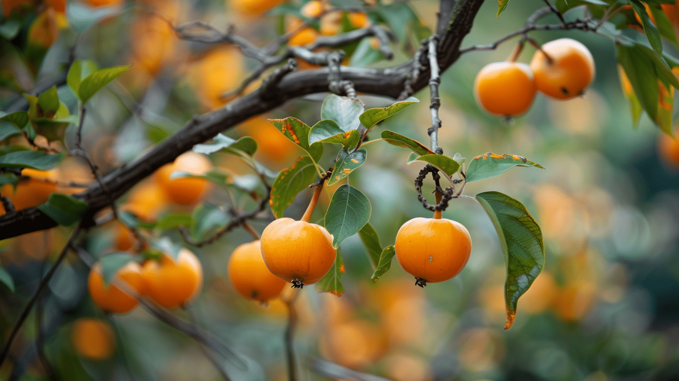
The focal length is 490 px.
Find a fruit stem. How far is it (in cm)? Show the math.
Position in the image: (313, 202)
Endpoints: (304, 221), (324, 178)
Apparent span = √((324 − 304)² + (221 − 178)²) = 47 px
Physical span ≈ 3.8 cm
Depth = focal length × physical span ÷ apparent span = 490 × 3.8 ÷ 47 = 39.6 cm
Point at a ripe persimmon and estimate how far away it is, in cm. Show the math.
Position in the image: (433, 249)
Endpoints: (396, 250), (470, 248)
Apparent span = √((470 − 396)² + (250 − 248)²) = 74 px
Physical span ≈ 5.2 cm
Depth = focal length × physical span ÷ apparent span = 490 × 5.2 ÷ 74 = 34.4 cm
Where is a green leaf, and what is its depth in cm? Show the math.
Position in the image: (515, 245)
Endpoints: (506, 194), (513, 322)
Apparent span = √((513 − 506)² + (322 − 194)²) = 128 px
Physical span ≈ 9.0 cm
Depth = focal length × physical span ÷ apparent span = 490 × 9.0 ÷ 128 = 34.5 cm
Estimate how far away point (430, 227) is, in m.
0.347
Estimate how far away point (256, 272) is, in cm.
51.1
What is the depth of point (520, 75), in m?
0.505
